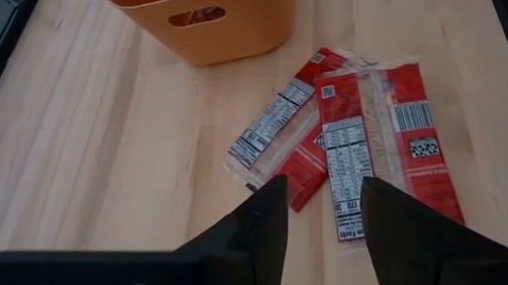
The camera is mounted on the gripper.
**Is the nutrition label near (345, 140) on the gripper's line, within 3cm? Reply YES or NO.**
NO

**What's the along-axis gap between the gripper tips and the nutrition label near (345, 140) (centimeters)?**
19cm

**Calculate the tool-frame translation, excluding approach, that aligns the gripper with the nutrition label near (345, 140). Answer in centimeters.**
right by 3cm, down by 5cm

